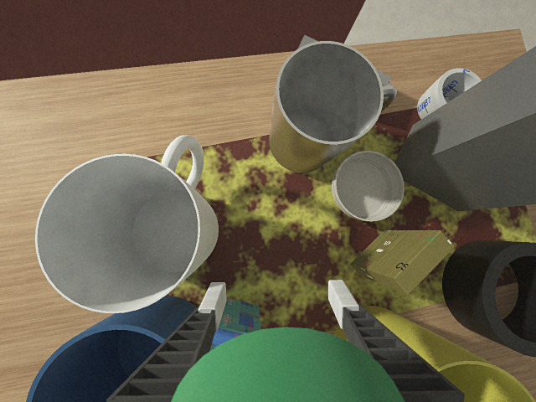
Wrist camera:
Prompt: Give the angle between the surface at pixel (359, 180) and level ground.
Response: 0 degrees

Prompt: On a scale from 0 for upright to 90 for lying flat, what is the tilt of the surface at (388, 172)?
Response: 13 degrees

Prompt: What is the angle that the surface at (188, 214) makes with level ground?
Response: 0 degrees

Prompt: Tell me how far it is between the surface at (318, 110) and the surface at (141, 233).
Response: 22.2 cm

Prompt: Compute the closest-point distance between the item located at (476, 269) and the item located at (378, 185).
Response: 8.9 cm

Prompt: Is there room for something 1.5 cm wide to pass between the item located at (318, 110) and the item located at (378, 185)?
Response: no

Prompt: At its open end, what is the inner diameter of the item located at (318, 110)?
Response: 7.4 cm

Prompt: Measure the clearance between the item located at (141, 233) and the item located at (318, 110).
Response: 6.3 cm

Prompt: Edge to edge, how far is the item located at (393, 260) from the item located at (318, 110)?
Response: 9.4 cm

